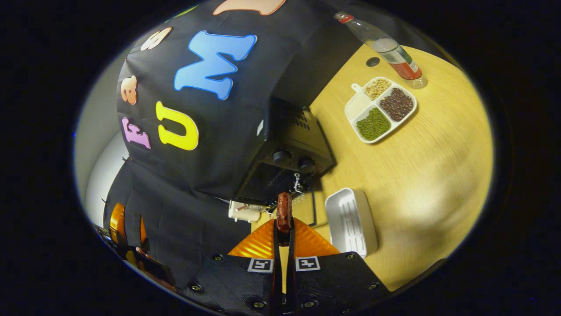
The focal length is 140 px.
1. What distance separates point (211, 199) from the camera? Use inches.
around 36.8 inches
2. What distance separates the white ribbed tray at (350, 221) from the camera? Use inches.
around 8.6 inches
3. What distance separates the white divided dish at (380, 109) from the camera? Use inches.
around 8.1 inches
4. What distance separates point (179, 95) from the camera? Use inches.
around 17.6 inches
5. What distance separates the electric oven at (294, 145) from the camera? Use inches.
around 10.7 inches
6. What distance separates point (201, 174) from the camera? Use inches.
around 31.6 inches
